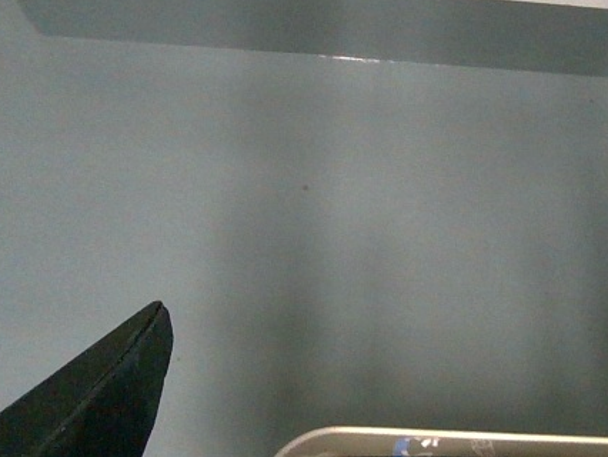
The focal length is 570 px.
Tell me the distance between the camera and point <427, 330>. [centimeters]
Answer:
59.8
Checking: how far is point <286, 346> from my camera right now, in centimeters?
Answer:
59.7
Give me the range from the camera to point <47, 404>. [centimeters]
Answer:
7.6
So is point <470, 162> further from the camera than 28 cm, would you say? Reply YES or NO.
Answer:
YES
